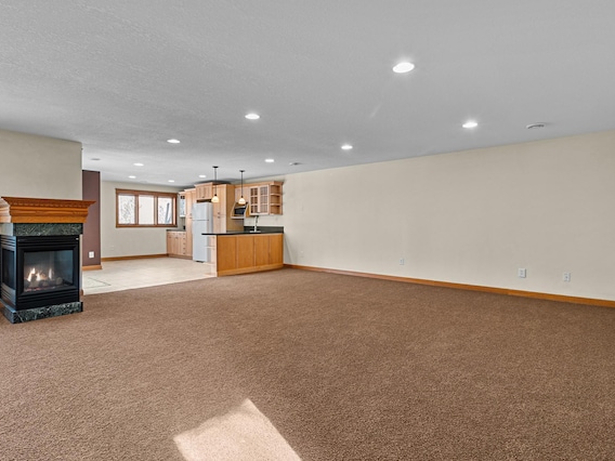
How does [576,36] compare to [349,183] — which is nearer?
[576,36]

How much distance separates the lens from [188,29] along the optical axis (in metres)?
2.28

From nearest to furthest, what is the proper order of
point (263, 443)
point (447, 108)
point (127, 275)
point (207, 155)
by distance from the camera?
point (263, 443)
point (447, 108)
point (207, 155)
point (127, 275)

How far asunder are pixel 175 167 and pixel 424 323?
19.9ft

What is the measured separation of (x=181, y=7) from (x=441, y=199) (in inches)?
220

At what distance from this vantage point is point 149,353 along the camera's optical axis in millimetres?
3111

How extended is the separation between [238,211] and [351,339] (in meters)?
7.27

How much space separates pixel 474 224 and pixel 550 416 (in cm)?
443

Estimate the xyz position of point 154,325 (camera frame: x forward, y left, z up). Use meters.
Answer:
(3.96, 1.71, -1.05)

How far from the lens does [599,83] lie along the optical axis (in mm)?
3325

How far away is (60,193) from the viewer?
521cm

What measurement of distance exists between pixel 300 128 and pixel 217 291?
301 cm

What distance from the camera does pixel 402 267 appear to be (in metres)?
7.17

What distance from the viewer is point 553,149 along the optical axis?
5.42 meters

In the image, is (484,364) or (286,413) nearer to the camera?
(286,413)

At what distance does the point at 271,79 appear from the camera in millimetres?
3122

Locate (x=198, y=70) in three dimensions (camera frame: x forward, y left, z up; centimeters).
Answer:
(292, 89, 130)

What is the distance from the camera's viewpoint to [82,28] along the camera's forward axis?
7.36 feet

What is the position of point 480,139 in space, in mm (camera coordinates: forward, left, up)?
(5441, -2551, 1355)

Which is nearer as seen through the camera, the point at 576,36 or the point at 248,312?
the point at 576,36

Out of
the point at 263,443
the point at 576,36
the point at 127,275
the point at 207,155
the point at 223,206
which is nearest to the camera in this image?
the point at 263,443

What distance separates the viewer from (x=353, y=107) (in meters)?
3.93

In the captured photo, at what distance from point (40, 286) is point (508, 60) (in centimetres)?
543
